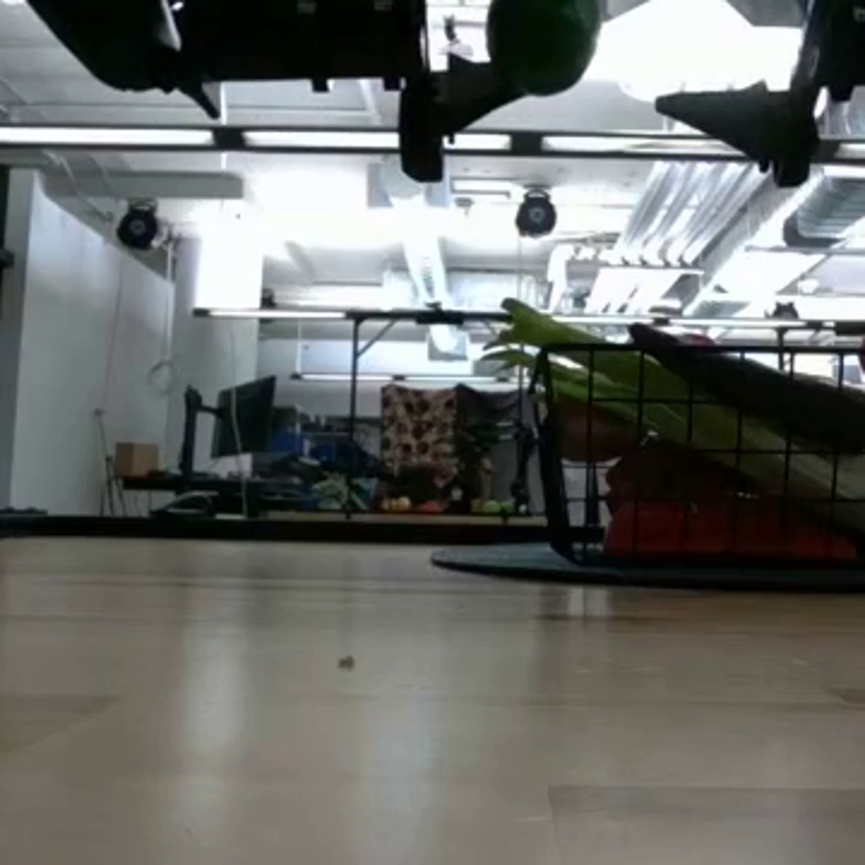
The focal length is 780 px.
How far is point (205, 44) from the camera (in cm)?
43.6
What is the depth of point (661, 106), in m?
0.482
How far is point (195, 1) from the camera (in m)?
0.431
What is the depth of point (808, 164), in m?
0.482
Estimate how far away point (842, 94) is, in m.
0.440
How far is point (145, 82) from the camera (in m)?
0.462
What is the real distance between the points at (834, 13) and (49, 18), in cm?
43.1
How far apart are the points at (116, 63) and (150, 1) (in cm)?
3.9
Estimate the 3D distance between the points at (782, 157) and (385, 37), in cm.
24.5
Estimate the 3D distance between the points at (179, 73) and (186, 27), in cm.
2.4
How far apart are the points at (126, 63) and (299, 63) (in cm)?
9.5
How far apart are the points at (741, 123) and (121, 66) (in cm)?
36.1
